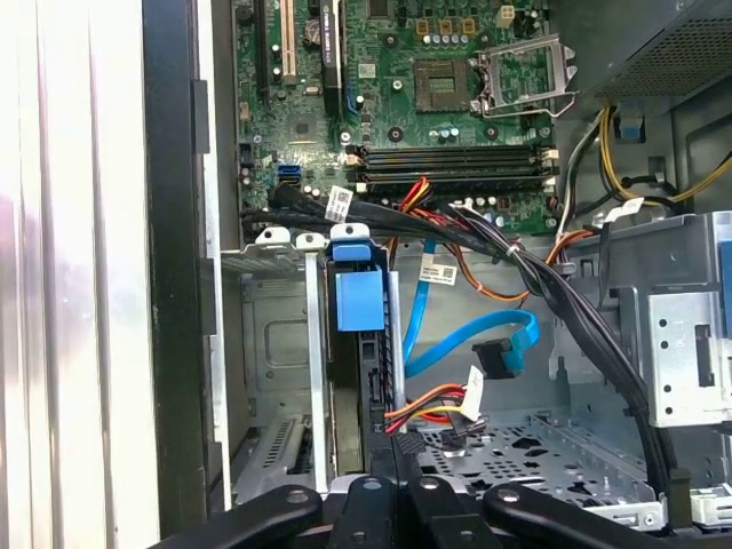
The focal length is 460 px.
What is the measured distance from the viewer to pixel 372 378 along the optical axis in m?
0.21

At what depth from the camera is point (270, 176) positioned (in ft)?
1.13

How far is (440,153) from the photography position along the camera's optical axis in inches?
13.60

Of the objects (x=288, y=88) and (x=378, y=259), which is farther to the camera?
(x=288, y=88)

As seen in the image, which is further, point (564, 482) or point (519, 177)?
point (519, 177)

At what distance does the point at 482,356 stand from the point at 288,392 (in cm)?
21.6

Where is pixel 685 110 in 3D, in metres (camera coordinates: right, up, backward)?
(0.262, 0.138, -0.365)

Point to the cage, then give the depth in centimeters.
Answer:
[276, 344], 35.4 centimeters

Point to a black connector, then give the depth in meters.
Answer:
(500,361), 0.166 meters

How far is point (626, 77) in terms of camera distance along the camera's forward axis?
30.0 centimetres

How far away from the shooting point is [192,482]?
0.18 m

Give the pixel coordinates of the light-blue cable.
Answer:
(455, 341)

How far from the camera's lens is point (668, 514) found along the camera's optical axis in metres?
0.20

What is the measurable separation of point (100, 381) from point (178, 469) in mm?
217

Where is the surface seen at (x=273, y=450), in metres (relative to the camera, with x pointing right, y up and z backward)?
(-0.054, -0.103, -0.273)

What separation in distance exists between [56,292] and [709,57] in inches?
19.11

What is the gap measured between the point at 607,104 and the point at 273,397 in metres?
0.34

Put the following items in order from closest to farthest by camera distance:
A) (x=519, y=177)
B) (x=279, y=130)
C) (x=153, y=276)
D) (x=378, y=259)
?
(x=153, y=276) → (x=378, y=259) → (x=519, y=177) → (x=279, y=130)

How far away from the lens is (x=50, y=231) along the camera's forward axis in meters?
0.35

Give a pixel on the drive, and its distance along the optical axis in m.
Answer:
[356,300], 0.204 m

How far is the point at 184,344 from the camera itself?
18.3 cm
